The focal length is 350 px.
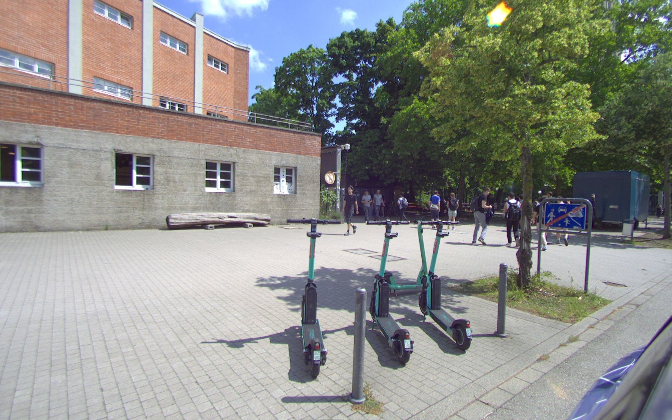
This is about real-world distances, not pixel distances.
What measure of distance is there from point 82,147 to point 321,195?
9.98 meters

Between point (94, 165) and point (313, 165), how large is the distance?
8.51 m

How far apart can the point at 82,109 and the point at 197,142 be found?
3.55 metres

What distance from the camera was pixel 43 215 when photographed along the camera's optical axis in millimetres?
10331

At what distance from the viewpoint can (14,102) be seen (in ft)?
32.4

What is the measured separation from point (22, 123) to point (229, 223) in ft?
22.0

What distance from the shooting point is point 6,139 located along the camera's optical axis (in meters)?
9.78

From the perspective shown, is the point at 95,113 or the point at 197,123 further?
the point at 197,123

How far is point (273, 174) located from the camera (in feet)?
50.1

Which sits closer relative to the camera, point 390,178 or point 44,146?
point 44,146

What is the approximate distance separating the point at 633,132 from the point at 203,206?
669 inches

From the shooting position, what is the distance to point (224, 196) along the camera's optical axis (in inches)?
541

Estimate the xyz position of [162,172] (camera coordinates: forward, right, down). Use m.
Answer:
(12.32, -5.98, -1.16)

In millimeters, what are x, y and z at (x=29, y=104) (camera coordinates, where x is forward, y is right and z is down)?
(10085, -8751, -2823)

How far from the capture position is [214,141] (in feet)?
44.0

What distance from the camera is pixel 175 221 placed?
12040 mm

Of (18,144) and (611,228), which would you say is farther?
(611,228)

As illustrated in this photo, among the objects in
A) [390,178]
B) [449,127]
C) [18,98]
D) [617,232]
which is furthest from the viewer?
[390,178]

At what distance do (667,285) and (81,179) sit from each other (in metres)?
15.1

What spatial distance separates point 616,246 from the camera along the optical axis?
12.5 metres

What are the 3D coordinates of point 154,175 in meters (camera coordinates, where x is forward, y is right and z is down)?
(12.16, -6.18, -1.04)

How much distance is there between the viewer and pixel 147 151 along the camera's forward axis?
39.3 ft

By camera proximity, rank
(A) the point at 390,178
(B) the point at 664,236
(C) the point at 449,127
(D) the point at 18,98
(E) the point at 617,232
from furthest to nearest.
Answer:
(A) the point at 390,178 > (E) the point at 617,232 > (B) the point at 664,236 > (D) the point at 18,98 > (C) the point at 449,127
